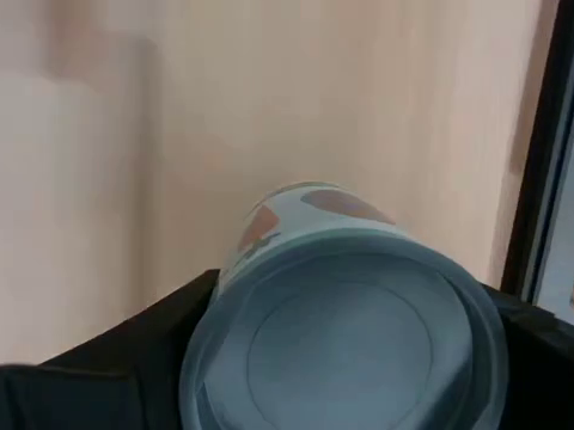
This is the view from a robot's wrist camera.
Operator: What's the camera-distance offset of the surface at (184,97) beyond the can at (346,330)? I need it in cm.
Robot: 8.0 centimetres
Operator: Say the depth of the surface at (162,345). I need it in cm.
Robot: 6.8 centimetres
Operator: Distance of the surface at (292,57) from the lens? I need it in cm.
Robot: 17.4 centimetres
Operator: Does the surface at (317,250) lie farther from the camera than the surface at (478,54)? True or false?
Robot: false
